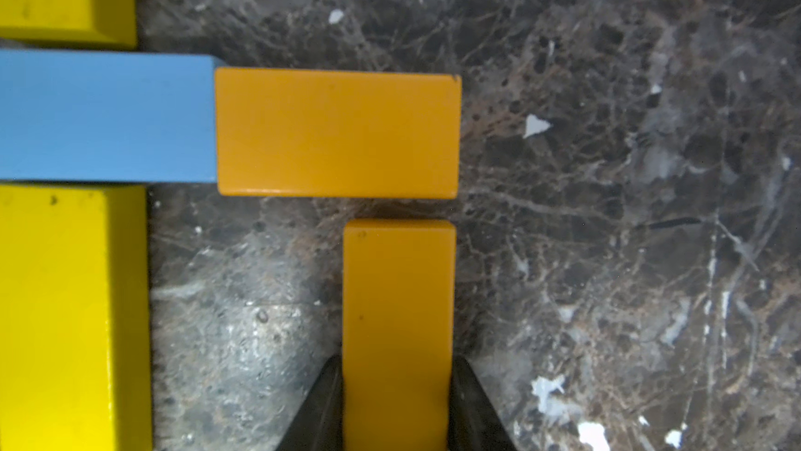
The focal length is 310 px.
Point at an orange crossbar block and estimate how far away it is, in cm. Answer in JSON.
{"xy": [339, 133], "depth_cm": 7.8}
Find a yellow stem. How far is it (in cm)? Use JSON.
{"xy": [64, 312], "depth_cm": 7.9}
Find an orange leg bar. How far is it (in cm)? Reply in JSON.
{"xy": [399, 288], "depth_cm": 8.1}
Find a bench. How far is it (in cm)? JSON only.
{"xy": [242, 337], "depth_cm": 9.7}
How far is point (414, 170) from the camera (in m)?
0.079
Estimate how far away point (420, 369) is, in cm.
8.3
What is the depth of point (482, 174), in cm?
9.5
